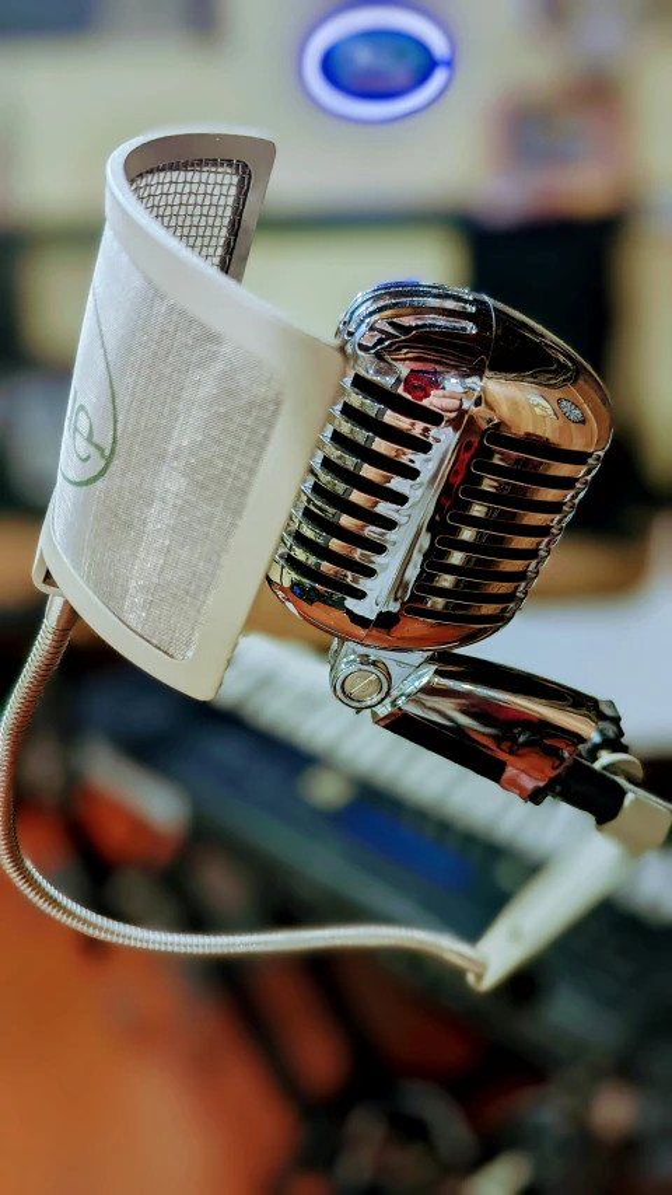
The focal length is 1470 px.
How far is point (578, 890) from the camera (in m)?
0.62
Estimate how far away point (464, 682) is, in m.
0.51
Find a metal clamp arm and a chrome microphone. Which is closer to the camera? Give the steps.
Metal clamp arm: pixel (513, 730), depth ~ 50.9 cm
Chrome microphone: pixel (450, 530), depth ~ 44.7 cm
Compare the depths: 44.7 < 50.9
Closer: chrome microphone
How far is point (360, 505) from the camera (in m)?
0.44
